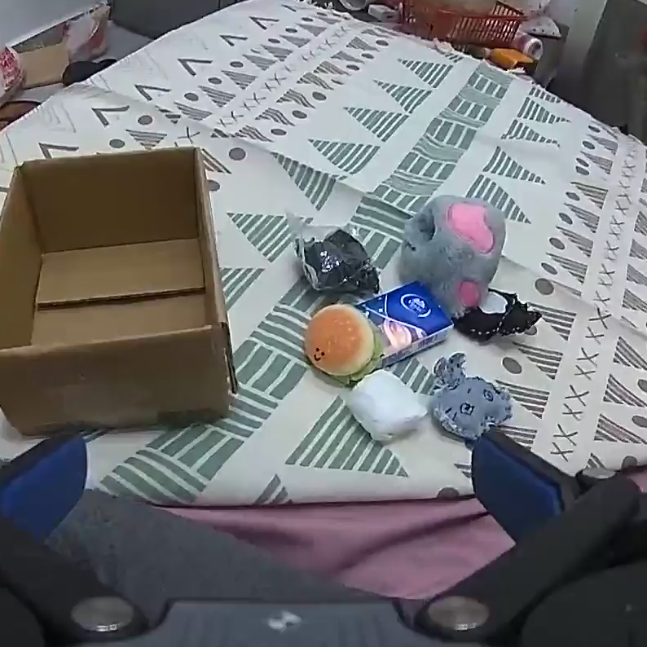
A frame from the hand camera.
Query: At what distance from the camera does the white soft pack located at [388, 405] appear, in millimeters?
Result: 384 millimeters
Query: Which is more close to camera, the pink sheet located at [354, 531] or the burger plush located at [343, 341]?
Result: the pink sheet
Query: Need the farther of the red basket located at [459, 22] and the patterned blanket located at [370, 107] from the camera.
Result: the red basket
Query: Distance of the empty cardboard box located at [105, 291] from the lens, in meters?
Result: 0.476 meters
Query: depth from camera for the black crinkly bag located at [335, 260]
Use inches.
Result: 18.5 inches
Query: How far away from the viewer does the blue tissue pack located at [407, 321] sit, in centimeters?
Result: 45.0 centimeters
